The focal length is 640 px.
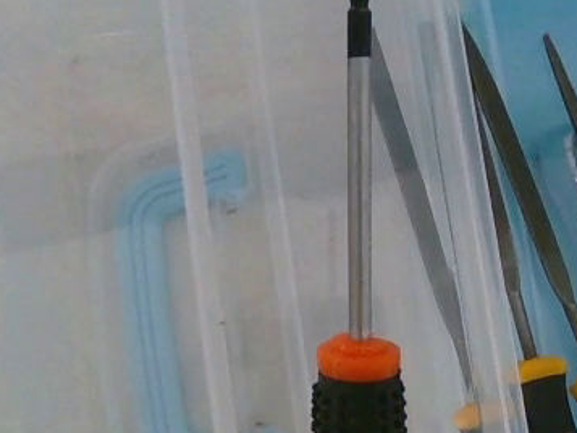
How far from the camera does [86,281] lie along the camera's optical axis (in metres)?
0.260

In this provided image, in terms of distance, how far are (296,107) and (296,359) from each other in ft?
0.339

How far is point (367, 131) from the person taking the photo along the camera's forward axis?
9.5 centimetres

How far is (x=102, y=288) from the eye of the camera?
0.849 feet

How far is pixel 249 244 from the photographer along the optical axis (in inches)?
10.20

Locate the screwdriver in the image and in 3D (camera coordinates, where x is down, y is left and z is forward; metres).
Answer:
[361,430], at (0.029, -0.010, 0.084)

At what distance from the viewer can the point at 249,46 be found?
0.904 ft

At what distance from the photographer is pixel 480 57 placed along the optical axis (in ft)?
0.632

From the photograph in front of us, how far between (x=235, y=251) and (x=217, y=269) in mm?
10

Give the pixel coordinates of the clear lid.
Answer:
[31, 138]

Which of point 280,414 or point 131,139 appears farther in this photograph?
point 131,139

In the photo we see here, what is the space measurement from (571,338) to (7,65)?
24.1 cm

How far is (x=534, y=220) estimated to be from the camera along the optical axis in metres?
0.179

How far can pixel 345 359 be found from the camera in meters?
0.088

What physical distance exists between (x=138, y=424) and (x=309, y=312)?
8.0cm

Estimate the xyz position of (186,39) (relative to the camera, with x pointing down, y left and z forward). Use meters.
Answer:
(-0.072, 0.041, 0.277)

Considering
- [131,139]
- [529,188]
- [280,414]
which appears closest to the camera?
[529,188]

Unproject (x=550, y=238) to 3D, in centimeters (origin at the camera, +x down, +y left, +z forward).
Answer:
(0.6, -7.6, 17.7)

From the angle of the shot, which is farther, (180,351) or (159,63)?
(159,63)
